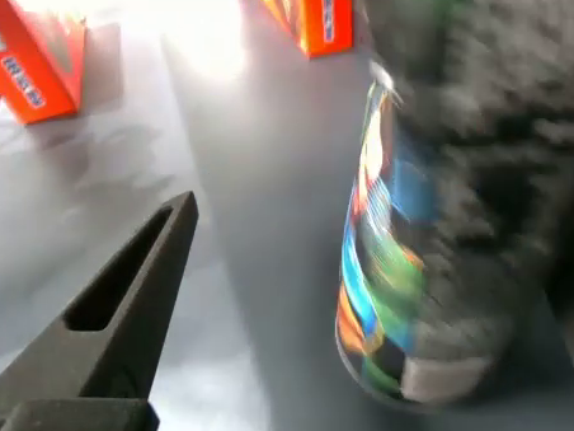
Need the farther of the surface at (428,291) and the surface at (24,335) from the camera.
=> the surface at (24,335)
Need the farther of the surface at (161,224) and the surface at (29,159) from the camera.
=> the surface at (29,159)
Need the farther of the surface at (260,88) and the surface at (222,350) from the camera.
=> the surface at (260,88)
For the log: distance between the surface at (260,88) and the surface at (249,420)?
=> 0.258 m
